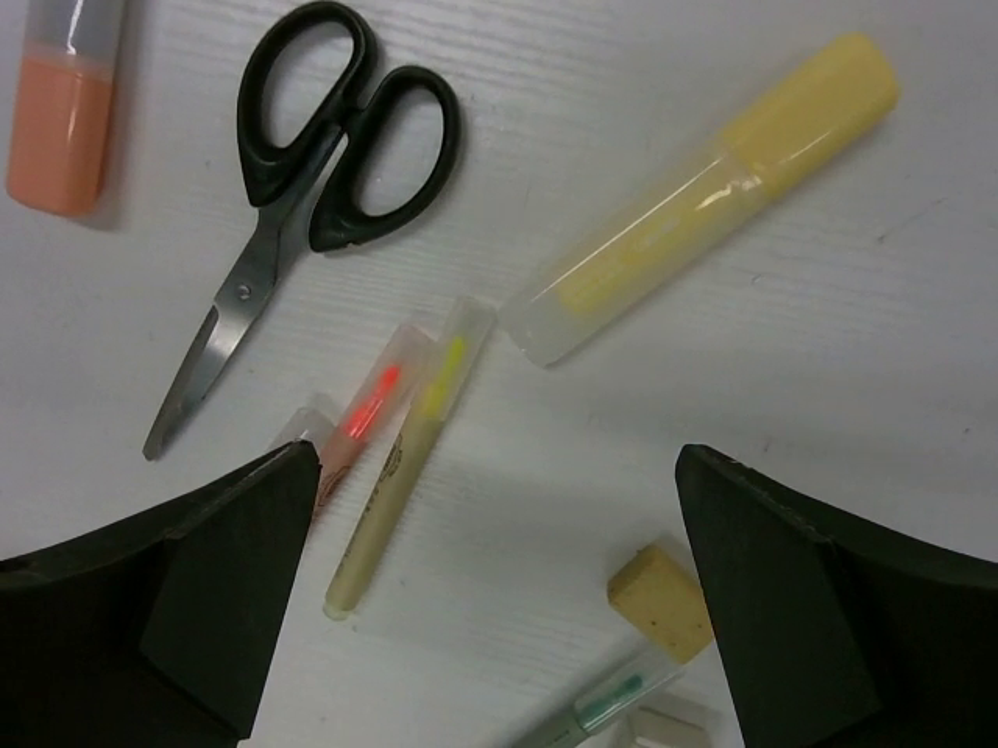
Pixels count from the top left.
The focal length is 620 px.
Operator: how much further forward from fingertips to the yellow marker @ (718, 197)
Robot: about 0.062 meters
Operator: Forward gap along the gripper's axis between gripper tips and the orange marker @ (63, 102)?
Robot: about 0.086 meters
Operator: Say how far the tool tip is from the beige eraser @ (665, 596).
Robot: about 0.082 meters
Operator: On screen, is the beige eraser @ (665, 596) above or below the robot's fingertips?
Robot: below
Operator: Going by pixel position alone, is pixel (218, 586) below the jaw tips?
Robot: yes
